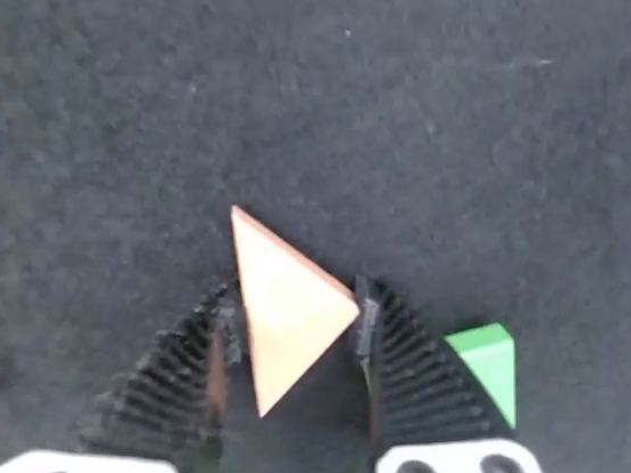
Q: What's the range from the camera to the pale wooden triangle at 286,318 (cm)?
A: 11.7
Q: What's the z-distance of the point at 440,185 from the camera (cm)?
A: 12.7
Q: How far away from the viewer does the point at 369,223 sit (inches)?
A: 5.1
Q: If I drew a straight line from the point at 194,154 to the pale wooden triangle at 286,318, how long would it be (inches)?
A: 1.6
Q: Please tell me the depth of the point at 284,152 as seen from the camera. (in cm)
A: 12.0
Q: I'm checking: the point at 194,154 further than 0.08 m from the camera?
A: Yep.
